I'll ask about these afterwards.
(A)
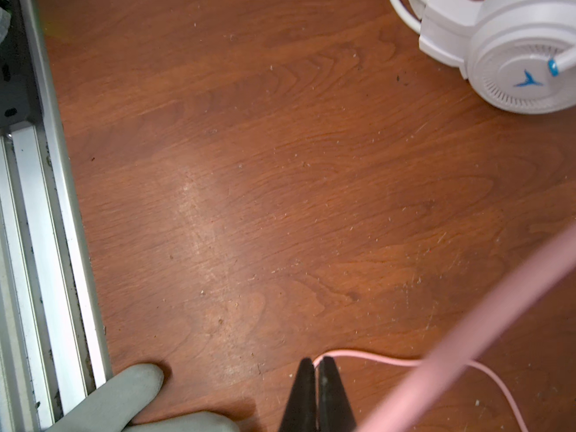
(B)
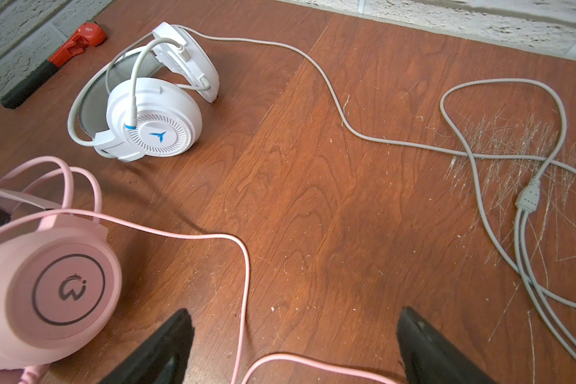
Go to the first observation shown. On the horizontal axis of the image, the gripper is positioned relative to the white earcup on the left.
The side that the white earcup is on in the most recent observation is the left.
